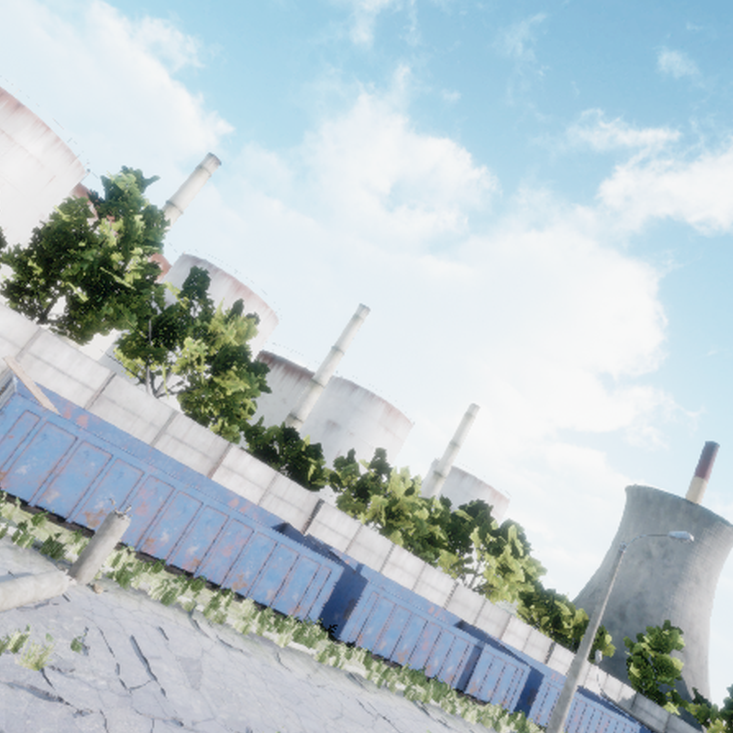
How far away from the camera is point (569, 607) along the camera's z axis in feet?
141

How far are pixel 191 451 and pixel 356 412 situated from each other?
44.2m

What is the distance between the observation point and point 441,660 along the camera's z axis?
22304 mm

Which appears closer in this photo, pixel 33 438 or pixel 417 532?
pixel 33 438

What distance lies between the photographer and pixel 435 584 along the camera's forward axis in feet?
104

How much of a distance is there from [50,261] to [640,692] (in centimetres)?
5640

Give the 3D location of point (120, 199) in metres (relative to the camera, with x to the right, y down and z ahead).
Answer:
(-10.65, -7.27, 21.92)

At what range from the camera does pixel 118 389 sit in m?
20.2

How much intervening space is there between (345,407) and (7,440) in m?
54.2

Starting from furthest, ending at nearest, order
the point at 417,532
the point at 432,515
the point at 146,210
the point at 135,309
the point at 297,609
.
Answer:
the point at 432,515 → the point at 417,532 → the point at 135,309 → the point at 146,210 → the point at 297,609

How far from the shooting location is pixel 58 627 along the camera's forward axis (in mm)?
9060

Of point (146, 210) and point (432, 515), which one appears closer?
point (146, 210)

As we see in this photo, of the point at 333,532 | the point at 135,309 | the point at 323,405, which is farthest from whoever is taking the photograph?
the point at 323,405

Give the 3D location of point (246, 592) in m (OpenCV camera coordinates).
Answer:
(-3.70, 6.87, 16.76)

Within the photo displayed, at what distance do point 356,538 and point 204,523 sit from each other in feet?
45.0

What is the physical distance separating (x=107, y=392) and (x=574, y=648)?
149ft

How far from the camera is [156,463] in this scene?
1882 centimetres

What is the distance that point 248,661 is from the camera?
12.8m

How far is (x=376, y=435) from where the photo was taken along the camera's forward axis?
66.0 m

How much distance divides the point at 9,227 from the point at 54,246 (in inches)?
1231

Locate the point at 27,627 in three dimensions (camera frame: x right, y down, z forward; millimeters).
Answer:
(-4908, 3725, 7858)

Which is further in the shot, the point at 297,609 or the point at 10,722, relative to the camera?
the point at 297,609

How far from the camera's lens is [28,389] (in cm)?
1523
